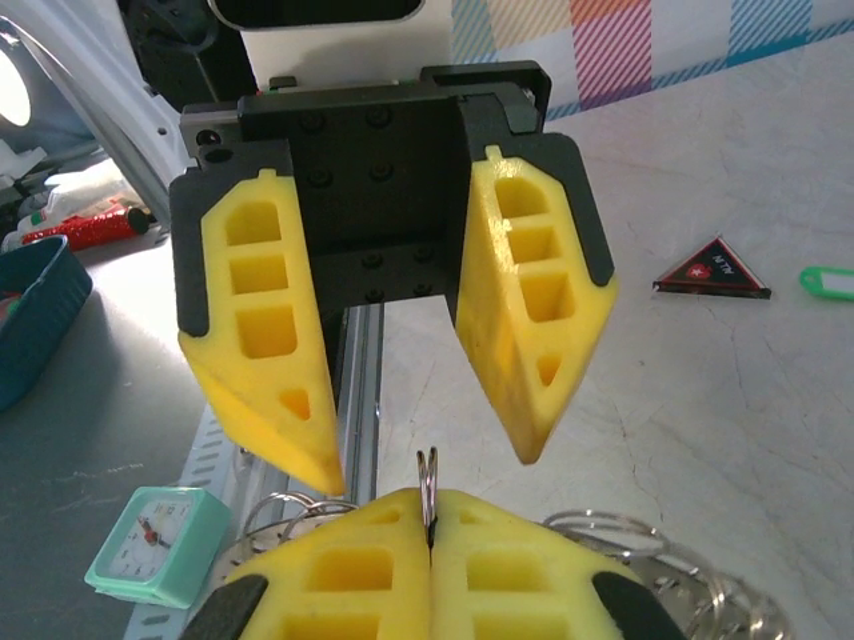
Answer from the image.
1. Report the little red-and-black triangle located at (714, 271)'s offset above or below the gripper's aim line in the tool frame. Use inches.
Down: 2.1 inches
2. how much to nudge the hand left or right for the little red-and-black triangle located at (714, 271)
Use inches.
Right: 7.7 inches
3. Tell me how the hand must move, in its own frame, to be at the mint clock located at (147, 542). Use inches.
Left: 6.4 inches; down: 7.0 inches; forward: 5.8 inches
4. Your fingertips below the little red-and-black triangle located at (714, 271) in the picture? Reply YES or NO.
YES
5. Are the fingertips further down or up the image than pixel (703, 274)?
Down
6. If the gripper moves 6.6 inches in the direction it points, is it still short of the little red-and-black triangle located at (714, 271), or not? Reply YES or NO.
YES
